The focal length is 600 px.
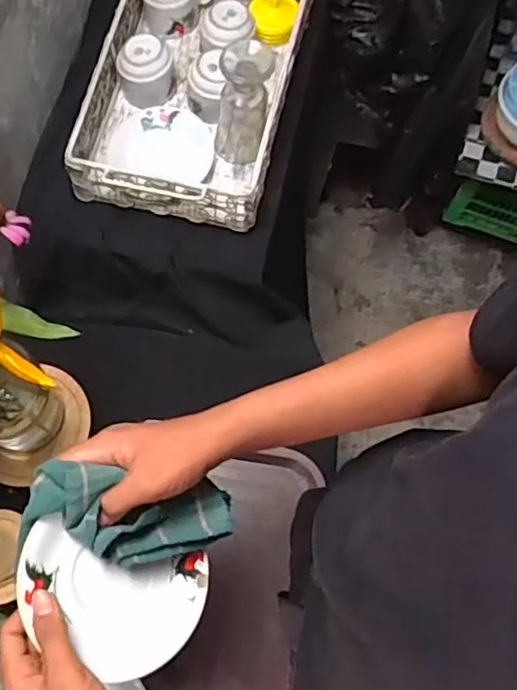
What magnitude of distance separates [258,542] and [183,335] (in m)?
0.304

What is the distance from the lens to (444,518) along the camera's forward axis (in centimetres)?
31.9

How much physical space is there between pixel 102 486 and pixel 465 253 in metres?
1.314

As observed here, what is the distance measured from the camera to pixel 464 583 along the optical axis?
286 millimetres

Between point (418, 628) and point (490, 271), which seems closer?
point (418, 628)

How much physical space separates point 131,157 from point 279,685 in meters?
0.712

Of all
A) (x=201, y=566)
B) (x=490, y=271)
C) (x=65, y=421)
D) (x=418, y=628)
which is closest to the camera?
(x=418, y=628)

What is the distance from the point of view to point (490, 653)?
0.256 meters

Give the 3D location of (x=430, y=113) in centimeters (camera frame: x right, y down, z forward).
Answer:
(30.5, -41.9, 120.6)

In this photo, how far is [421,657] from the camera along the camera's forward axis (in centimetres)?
29.4

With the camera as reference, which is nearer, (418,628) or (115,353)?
(418,628)

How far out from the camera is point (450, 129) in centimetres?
125.4

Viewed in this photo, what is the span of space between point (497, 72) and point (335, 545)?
1.148 m

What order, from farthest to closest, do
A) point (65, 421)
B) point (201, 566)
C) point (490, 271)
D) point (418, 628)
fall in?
point (490, 271) → point (65, 421) → point (201, 566) → point (418, 628)

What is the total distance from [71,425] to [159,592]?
320 millimetres

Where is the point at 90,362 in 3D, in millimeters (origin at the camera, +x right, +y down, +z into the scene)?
(-222, 26, 760)

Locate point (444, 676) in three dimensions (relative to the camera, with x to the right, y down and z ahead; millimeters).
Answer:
(82, 151, 274)

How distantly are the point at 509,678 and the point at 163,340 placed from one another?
626 mm

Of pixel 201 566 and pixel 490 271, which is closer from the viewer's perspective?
pixel 201 566

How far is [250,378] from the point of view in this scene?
2.675ft

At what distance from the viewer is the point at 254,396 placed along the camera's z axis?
1.516 ft

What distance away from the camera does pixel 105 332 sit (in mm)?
782

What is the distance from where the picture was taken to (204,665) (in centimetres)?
65.8
